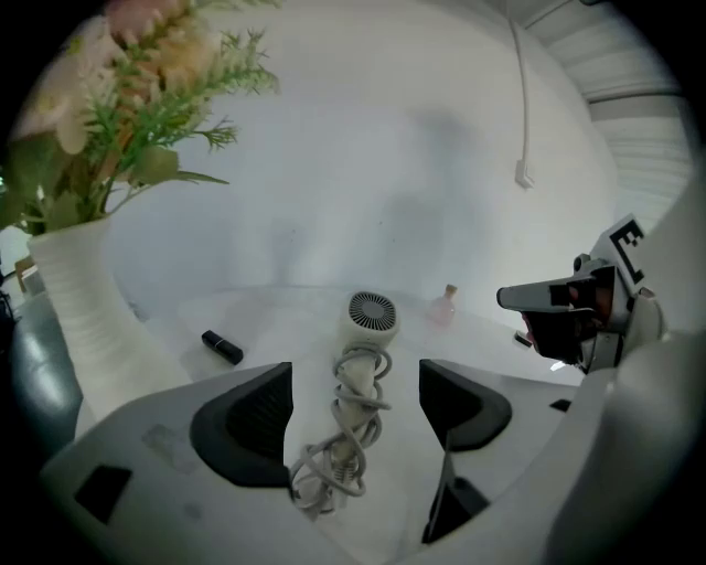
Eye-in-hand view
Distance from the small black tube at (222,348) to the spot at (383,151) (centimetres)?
56.1
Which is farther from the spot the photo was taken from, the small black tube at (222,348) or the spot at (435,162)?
spot at (435,162)
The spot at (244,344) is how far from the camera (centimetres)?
22.3
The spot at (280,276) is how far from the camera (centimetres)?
49.6
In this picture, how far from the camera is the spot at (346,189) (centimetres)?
42.1
